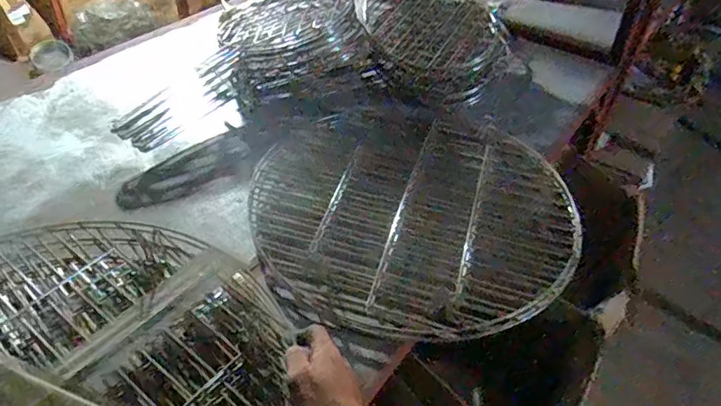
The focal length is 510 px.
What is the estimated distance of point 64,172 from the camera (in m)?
0.900

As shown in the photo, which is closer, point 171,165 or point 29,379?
point 29,379

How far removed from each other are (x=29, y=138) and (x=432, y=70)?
2.656ft

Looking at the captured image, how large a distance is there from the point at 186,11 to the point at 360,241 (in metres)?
2.128

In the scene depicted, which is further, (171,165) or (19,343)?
(171,165)

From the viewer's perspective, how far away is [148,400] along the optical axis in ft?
1.657

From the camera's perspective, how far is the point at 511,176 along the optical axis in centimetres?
88.5

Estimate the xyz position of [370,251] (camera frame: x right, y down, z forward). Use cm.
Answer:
(1.5, 7.4, 77.1)

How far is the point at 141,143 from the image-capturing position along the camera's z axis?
947mm

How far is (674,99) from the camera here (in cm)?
71.0

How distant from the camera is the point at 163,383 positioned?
0.521m

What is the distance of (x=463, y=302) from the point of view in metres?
0.715

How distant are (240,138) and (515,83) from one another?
0.677 meters

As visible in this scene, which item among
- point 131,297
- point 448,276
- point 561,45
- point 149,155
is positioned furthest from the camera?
point 561,45

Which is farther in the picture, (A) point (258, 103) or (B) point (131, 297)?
(A) point (258, 103)

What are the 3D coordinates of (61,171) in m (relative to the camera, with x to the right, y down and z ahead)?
(-0.530, -0.055, 0.902)

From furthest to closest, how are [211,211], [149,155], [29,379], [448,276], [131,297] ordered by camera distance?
[149,155] → [211,211] → [448,276] → [131,297] → [29,379]

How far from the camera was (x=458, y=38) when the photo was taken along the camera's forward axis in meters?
1.180

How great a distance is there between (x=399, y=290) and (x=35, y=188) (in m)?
0.644

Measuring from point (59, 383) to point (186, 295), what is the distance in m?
0.148

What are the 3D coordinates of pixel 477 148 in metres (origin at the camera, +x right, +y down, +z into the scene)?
(0.221, -0.104, 0.963)

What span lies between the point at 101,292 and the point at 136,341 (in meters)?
0.090

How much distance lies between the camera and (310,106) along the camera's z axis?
1.076 metres
